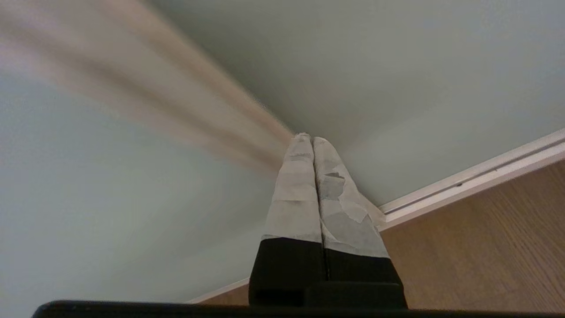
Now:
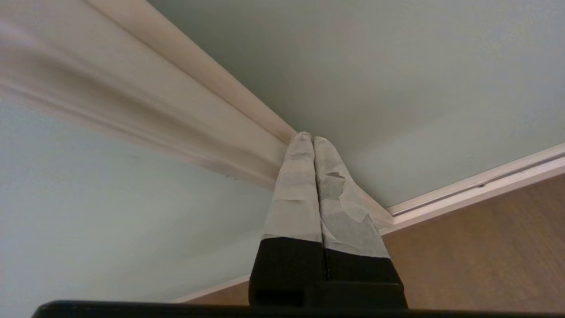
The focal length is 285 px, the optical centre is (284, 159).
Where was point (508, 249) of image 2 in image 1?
[487, 244]
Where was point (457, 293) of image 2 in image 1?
[441, 289]
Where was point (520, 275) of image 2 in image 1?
[499, 269]
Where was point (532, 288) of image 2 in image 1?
[511, 280]
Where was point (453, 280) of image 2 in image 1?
[437, 277]
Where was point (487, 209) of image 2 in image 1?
[466, 207]
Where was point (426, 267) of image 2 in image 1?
[411, 265]
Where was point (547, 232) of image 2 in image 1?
[522, 227]
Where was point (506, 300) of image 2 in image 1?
[488, 293]
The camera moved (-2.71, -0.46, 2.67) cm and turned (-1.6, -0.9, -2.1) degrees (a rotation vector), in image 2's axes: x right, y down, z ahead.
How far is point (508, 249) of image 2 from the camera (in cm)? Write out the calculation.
In image 1: (487, 244)
Lens distortion: small
With the camera's turn undone = (487, 244) rotated by (1.6, 0.9, 2.1) degrees = (489, 244)
Disparity in x = 489 - 508 = -19 px
Pixels from centre = 489 - 284 = 205 px
Depth = (focal length * move right - pixels from centre * move ahead) / disparity = (285 * (-2.71) - 205 * 2.67) / (-19) = (-772.35 - 547.35) / (-19) = -1319.7 / (-19) = 69.5 cm
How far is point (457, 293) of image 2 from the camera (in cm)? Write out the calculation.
In image 1: (441, 289)
Lens distortion: small
With the camera's turn undone = (441, 289) rotated by (1.6, 0.9, 2.1) degrees = (440, 286)
Disparity in x = 440 - 457 = -17 px
Pixels from centre = 440 - 284 = 156 px
Depth = (focal length * move right - pixels from centre * move ahead) / disparity = (285 * (-2.71) - 156 * 2.67) / (-17) = (-772.35 - 416.52) / (-17) = -1188.87 / (-17) = 69.9 cm
